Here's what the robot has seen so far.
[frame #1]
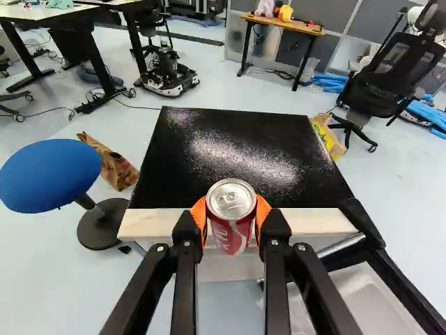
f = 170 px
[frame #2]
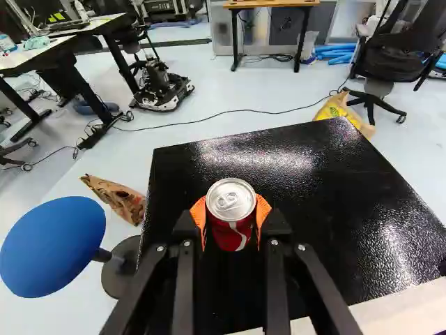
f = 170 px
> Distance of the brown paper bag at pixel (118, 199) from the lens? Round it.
roughly 94 cm
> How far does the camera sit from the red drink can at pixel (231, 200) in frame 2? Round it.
roughly 19 cm
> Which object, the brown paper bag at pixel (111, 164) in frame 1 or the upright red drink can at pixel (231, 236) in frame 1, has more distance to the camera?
the brown paper bag
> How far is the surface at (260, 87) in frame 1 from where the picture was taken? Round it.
roughly 243 cm
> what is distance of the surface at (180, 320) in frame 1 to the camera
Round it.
roughly 8 cm
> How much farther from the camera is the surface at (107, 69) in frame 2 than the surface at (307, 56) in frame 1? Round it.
55 cm
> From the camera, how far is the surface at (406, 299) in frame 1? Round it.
roughly 27 cm
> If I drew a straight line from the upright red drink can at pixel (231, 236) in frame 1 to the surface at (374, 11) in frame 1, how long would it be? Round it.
roughly 337 cm
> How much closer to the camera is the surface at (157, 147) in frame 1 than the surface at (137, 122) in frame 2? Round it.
144 cm
